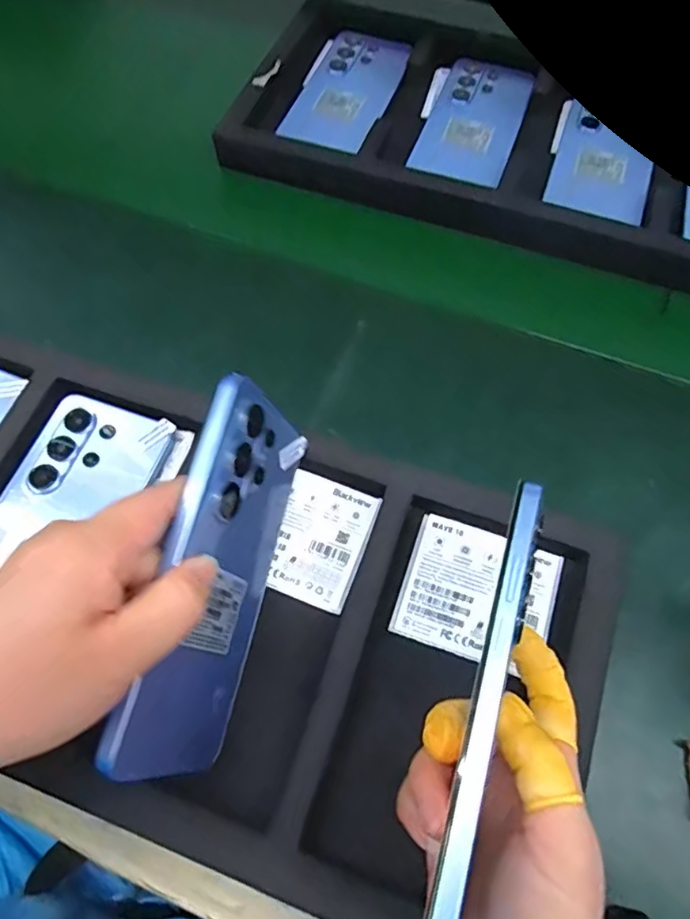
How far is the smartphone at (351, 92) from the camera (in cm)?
50.8
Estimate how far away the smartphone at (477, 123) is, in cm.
49.6
